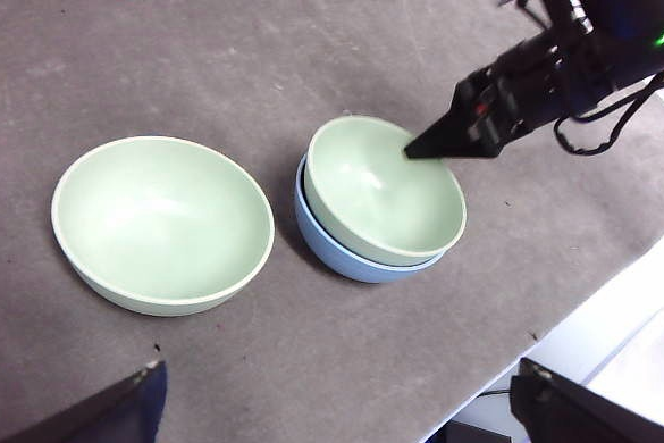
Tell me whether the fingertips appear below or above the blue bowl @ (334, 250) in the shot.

below

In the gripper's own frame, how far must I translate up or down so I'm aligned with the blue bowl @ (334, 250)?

down: 4.6cm

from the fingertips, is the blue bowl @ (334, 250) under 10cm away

no

